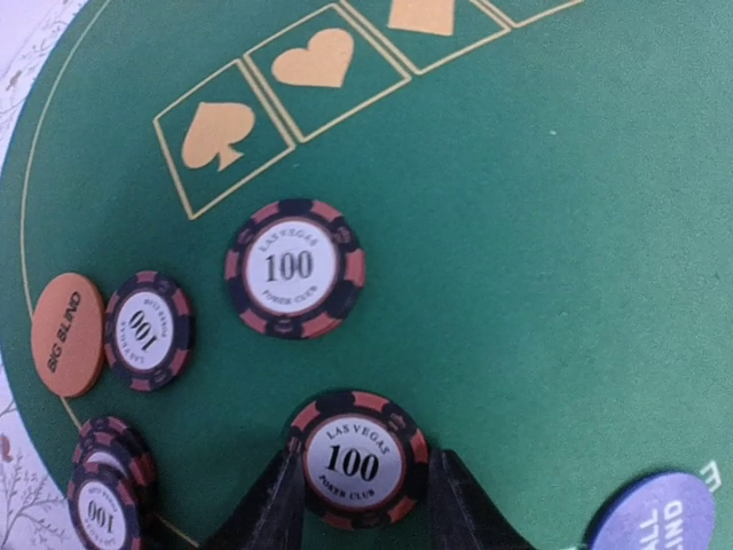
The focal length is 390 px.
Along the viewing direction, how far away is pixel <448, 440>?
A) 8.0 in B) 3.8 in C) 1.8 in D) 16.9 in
B
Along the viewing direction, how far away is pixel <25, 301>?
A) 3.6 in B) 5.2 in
B
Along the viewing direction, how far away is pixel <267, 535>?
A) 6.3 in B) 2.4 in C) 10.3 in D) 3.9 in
B
